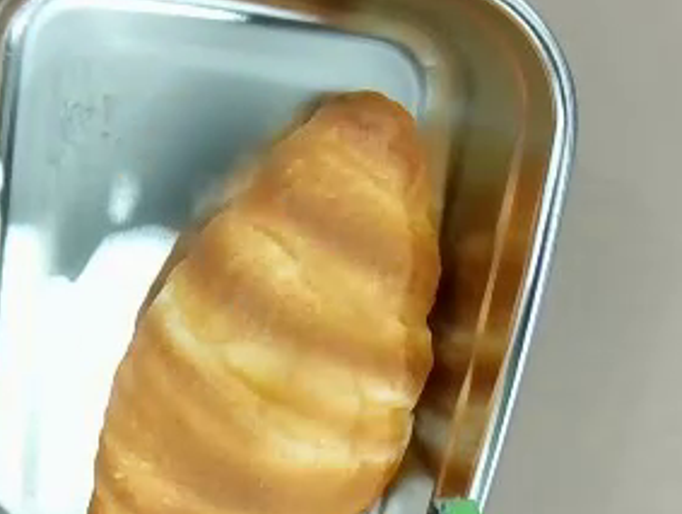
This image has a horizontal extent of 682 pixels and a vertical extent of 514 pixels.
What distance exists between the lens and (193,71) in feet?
0.643

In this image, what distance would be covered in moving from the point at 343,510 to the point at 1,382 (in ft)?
0.303

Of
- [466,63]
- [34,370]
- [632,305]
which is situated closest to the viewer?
[466,63]

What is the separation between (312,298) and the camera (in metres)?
0.178

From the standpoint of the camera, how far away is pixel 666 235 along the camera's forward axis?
0.230 m

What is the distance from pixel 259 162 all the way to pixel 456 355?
0.064m

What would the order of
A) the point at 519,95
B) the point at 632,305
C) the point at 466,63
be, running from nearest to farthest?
the point at 519,95 < the point at 466,63 < the point at 632,305

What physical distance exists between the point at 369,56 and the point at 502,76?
0.039 meters

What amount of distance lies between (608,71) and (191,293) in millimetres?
118

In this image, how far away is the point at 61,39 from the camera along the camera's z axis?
0.620 feet

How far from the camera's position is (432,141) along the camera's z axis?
20.6cm

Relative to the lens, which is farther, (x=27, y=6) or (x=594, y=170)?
(x=594, y=170)

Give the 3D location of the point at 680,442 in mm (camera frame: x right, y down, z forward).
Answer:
(106, 56, 252)

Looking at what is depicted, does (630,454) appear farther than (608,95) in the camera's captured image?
Yes

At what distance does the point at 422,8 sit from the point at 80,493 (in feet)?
0.502

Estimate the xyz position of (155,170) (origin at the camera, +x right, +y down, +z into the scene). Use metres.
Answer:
(-0.044, -0.021, 0.202)

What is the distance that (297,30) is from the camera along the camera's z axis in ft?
0.644

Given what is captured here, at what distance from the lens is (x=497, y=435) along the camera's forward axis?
0.574 ft

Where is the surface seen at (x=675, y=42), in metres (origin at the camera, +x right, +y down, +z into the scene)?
(0.089, -0.055, 0.214)

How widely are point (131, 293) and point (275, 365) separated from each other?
0.053 meters

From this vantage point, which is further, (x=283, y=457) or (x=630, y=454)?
(x=630, y=454)

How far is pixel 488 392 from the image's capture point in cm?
17.6

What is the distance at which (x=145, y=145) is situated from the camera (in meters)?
0.200
